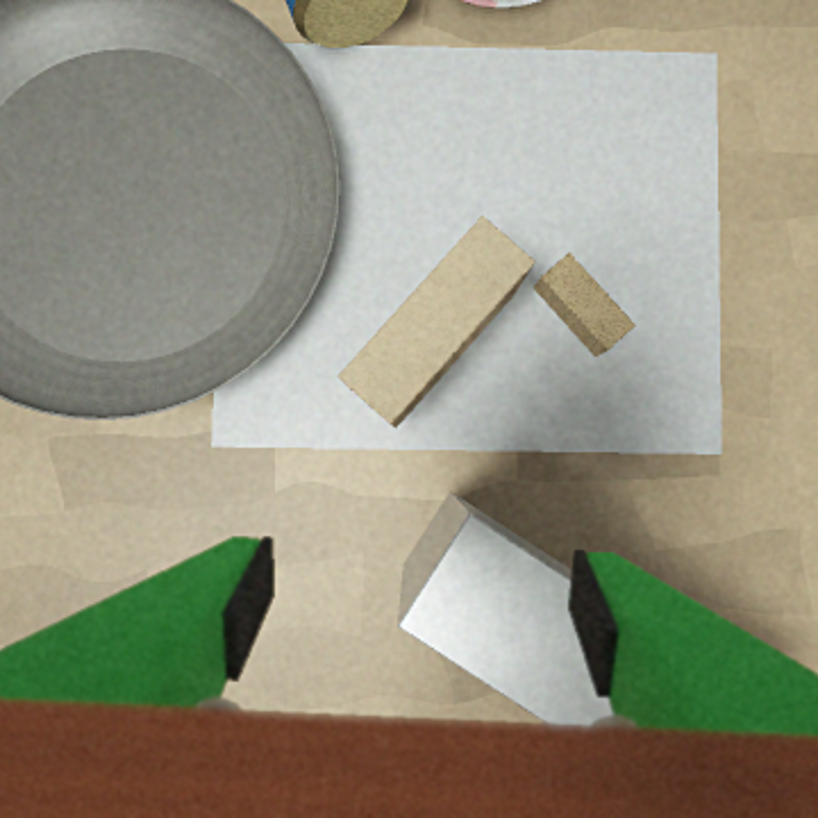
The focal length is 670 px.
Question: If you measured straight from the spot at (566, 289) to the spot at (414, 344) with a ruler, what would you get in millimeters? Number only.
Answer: 99

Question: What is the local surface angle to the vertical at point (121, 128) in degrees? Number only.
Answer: 90

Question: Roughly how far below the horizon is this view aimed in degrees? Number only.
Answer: 86

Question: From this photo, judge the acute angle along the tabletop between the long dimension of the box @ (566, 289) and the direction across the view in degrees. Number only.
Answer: 49

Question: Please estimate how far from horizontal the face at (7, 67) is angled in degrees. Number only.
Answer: 22

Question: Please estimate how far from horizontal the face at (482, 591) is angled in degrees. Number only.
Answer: 0

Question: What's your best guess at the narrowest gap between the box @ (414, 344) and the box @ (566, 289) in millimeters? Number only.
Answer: 12

